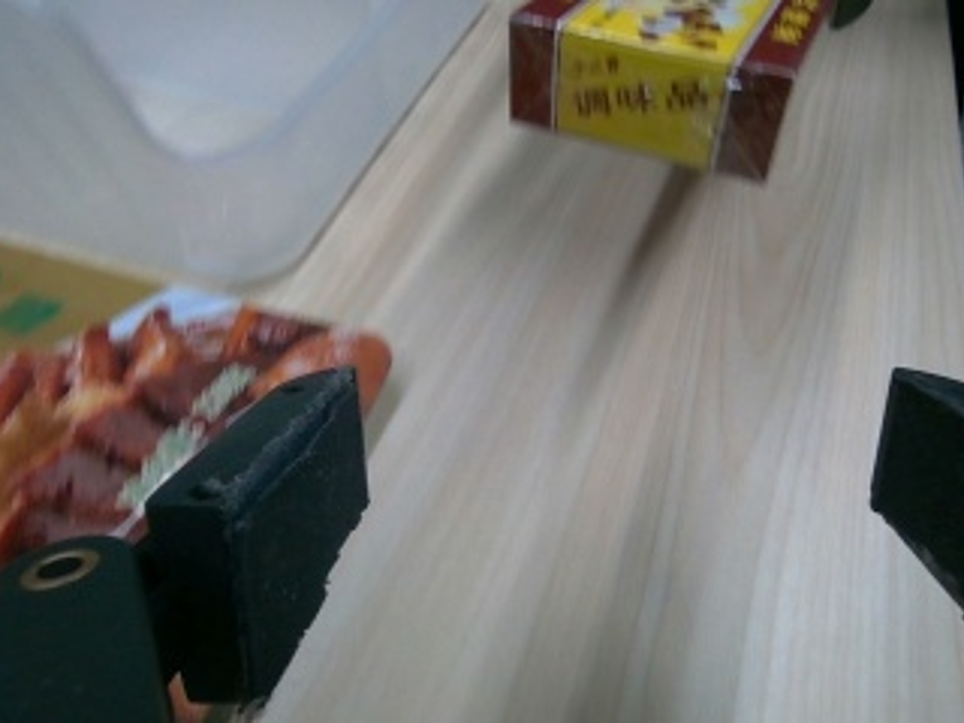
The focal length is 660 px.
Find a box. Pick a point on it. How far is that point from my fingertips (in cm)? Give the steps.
Where the fingertips would meet: at (619, 405), depth ≈ 11.4 cm
Box: at (658, 76), depth ≈ 12.8 cm
Forward = object depth - fingertip depth = 12.8 - 11.4 = 1.4 cm
Right of the fingertips ≈ 0.9 cm
Down from the fingertips ≈ -6.3 cm
Total distance = sqrt(forward^2 + right^2 + down^2) = sqrt(1.4^2 + 0.9^2 + (-6.3)^2) = 6.5 cm
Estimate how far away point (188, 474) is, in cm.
6.6
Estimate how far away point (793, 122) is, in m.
0.267
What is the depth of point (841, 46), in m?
0.307
